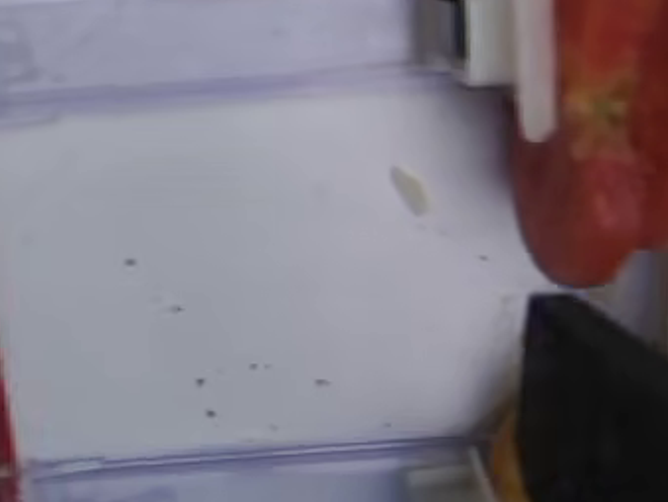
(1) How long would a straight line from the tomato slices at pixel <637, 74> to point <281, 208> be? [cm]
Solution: 10.0 cm
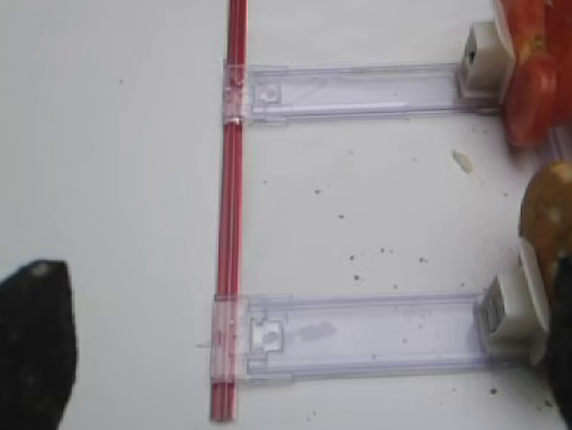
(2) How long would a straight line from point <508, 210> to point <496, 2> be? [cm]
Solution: 11.0 cm
